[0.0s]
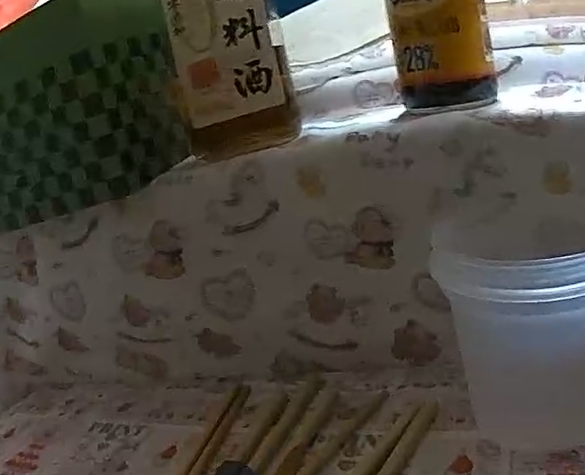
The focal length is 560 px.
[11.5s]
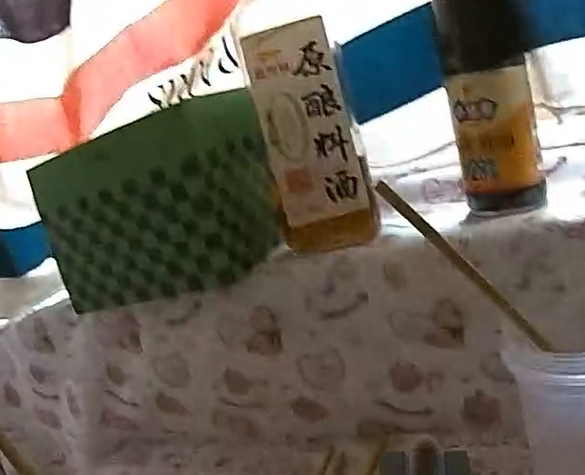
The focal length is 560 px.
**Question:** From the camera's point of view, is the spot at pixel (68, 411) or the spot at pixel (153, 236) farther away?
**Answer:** the spot at pixel (68, 411)

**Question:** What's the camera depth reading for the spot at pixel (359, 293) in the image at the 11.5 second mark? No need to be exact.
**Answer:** 38 centimeters

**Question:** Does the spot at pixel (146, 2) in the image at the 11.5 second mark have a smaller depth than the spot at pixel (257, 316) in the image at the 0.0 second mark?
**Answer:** no

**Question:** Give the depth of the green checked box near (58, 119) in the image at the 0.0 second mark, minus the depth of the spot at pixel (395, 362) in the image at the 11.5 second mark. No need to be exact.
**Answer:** -6 centimeters

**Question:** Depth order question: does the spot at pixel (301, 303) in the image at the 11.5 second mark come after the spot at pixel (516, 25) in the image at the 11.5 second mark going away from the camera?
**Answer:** yes

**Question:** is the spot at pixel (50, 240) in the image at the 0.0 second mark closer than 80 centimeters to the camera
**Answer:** yes

